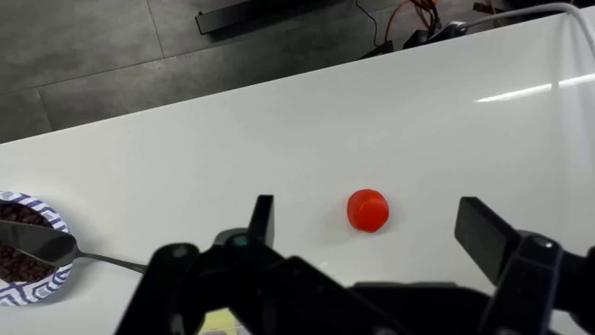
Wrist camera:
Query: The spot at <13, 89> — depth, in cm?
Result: ~115.9 cm
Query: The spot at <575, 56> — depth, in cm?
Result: ~47.0 cm
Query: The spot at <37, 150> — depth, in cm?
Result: ~44.5 cm
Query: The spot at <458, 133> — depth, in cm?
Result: ~47.8 cm
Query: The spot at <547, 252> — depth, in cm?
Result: ~10.9 cm
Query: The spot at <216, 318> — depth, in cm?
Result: ~49.0 cm
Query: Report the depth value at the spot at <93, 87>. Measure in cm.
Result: ~117.0 cm
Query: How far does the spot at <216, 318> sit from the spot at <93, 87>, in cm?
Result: ~102.7 cm
